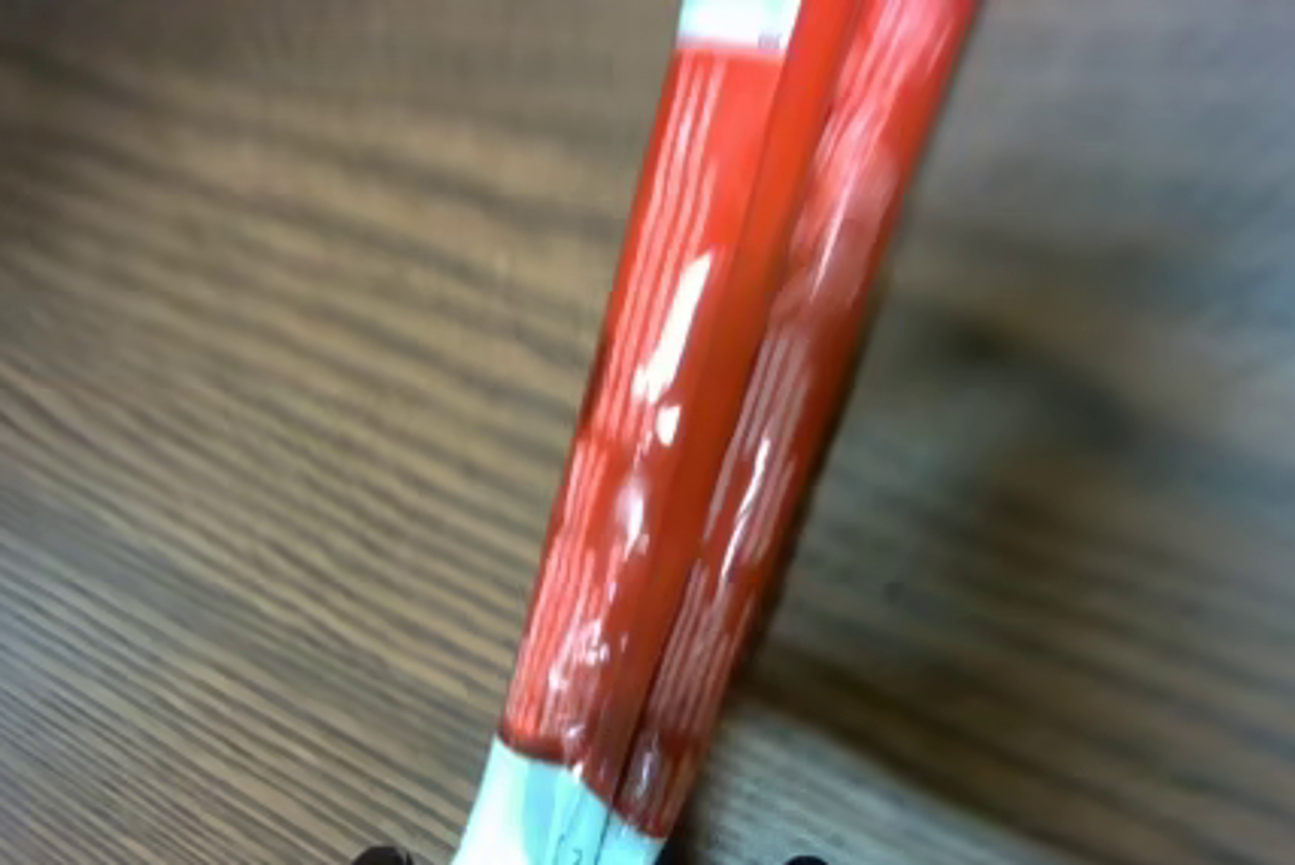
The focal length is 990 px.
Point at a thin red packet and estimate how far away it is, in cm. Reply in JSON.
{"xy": [805, 77], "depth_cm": 9.9}
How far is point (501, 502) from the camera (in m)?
0.130
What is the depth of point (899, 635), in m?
0.111
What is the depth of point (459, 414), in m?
0.131
